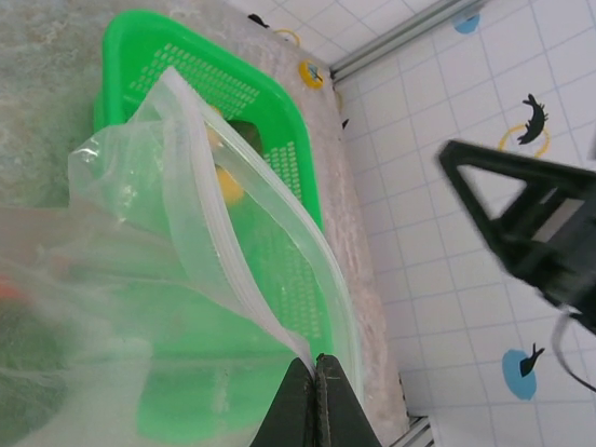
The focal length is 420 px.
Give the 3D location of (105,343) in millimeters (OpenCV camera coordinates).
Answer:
(-141, 88, 308)

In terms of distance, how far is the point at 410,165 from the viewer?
0.836 m

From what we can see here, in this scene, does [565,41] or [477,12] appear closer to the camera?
[565,41]

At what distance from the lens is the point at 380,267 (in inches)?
34.03

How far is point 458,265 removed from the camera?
77.0 centimetres

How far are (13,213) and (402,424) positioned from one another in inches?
25.88

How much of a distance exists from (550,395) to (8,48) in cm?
85.2

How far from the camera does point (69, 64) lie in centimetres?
42.6

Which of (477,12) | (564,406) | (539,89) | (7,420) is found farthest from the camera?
(477,12)

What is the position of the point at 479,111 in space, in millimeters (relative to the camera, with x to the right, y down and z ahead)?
(330, -202, 760)

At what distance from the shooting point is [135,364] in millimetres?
310

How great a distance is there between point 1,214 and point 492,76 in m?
0.757

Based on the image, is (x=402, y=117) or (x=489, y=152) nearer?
(x=489, y=152)

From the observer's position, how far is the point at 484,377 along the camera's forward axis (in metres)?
0.732

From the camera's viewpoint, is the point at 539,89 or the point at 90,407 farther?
the point at 539,89

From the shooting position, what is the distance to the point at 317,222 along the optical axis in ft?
1.655

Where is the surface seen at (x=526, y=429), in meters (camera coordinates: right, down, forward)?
(0.385, 0.346, 0.689)

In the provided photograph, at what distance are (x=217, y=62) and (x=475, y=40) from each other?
1.772 feet

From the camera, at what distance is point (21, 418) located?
29.9 cm

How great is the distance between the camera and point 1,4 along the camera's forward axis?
391 millimetres

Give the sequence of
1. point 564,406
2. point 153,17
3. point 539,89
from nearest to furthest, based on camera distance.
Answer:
1. point 153,17
2. point 564,406
3. point 539,89

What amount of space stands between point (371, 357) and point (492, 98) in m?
0.502

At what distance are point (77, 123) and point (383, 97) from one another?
2.068 ft
